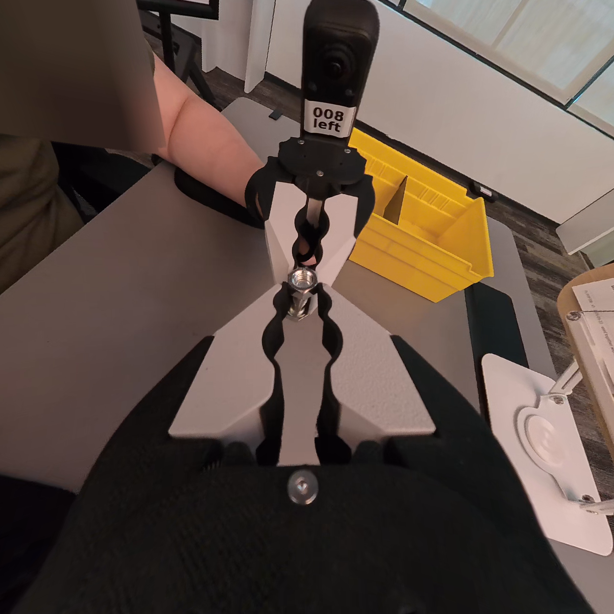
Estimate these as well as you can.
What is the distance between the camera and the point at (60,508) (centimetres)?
Approximately 18.8 centimetres
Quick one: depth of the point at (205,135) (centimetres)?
Approximately 34.4 centimetres
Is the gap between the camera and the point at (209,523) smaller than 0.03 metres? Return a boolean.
False
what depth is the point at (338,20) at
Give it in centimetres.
Approximately 14.5 centimetres
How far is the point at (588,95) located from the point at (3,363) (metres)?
Approximately 3.502 metres
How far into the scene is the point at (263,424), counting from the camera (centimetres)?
Approximately 7.0 centimetres
